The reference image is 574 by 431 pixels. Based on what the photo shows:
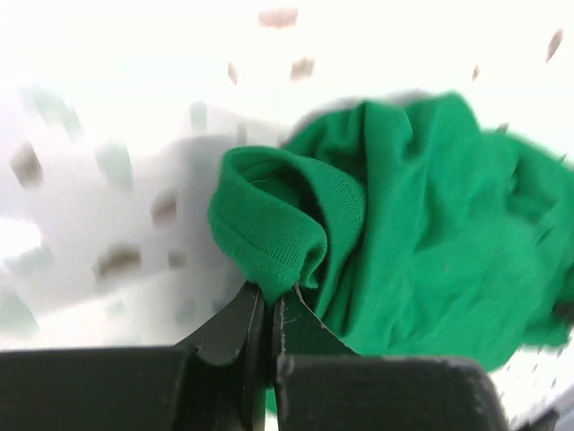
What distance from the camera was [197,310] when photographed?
16.9 centimetres

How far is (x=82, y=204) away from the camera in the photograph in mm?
127

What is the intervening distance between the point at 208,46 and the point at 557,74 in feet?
0.775

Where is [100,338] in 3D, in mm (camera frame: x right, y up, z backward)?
(-84, -52, -151)

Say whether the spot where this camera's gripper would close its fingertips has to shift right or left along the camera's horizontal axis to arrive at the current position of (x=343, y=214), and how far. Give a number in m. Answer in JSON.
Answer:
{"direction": "right", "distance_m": 0.029}

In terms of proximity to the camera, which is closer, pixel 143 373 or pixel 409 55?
pixel 143 373

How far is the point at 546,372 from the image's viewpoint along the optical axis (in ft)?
1.565

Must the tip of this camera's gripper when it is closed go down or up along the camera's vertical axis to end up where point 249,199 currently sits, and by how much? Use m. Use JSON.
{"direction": "up", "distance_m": 0.031}

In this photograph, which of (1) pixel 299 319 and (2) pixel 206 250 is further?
(2) pixel 206 250

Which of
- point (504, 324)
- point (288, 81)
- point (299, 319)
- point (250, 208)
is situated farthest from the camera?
point (504, 324)

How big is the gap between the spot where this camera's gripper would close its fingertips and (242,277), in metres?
0.031

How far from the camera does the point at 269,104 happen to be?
14.6 centimetres

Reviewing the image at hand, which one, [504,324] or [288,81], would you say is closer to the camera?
[288,81]

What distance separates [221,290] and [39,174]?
0.090 m

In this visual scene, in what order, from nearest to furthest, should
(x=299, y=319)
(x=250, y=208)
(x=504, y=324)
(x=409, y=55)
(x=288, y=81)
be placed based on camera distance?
1. (x=299, y=319)
2. (x=250, y=208)
3. (x=288, y=81)
4. (x=409, y=55)
5. (x=504, y=324)

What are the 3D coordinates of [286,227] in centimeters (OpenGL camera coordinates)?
(-0.2, -0.3, -11.5)

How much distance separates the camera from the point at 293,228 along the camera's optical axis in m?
0.115

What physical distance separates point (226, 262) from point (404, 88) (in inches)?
4.90

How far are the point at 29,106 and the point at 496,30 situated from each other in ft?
0.732

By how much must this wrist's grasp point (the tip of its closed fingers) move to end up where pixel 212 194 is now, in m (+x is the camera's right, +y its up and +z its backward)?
(-0.026, 0.035, -0.002)

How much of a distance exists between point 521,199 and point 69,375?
0.932 ft

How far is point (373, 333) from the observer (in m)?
0.189

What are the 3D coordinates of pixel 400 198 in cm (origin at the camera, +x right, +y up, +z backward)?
(5.0, 0.9, -16.2)

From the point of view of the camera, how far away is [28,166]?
4.54 inches

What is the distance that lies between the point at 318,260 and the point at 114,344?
10.3 cm

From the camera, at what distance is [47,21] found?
10.4cm

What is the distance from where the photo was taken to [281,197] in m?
0.141
